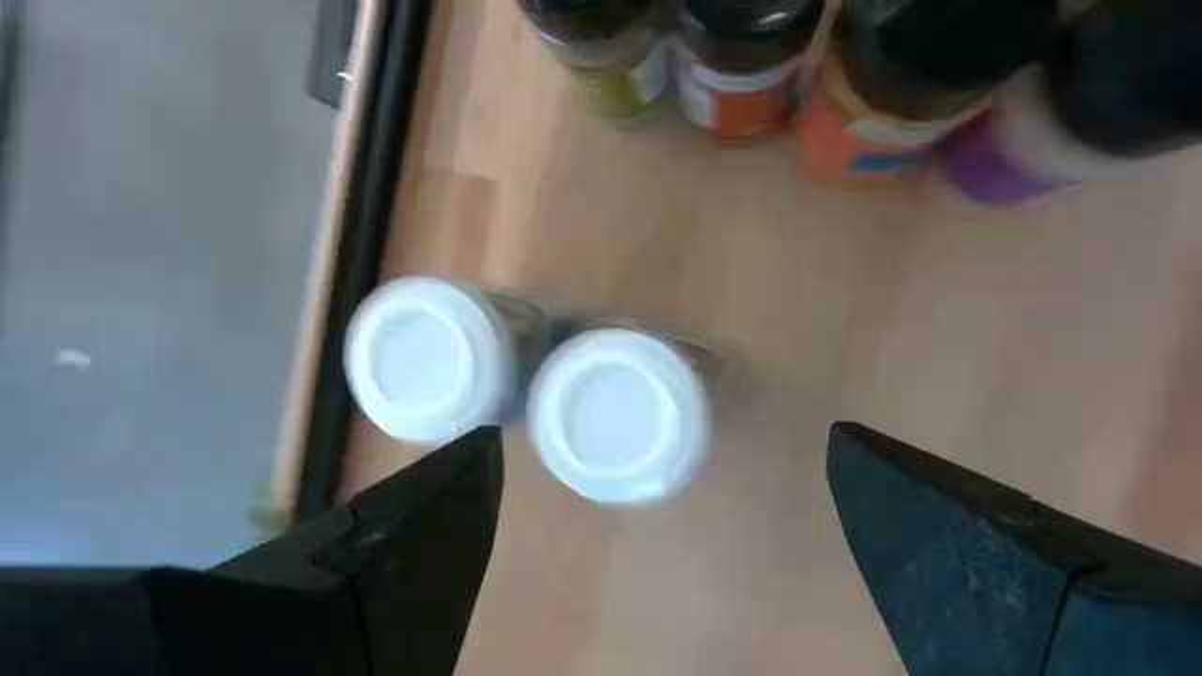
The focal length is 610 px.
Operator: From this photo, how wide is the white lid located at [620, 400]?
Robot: 1.8 in
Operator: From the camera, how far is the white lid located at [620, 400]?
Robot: 6.0 in
